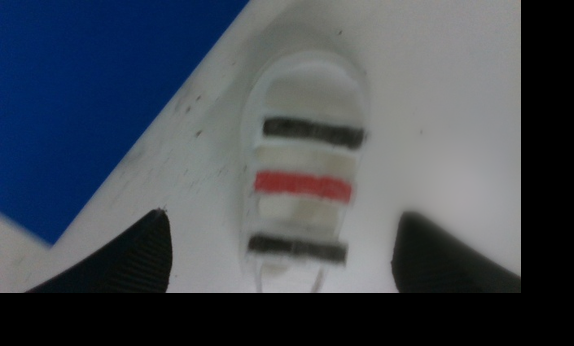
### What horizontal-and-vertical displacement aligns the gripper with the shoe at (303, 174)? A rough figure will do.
right 1 centimetre and up 1 centimetre

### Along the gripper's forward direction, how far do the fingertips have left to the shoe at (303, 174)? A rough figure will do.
3 centimetres

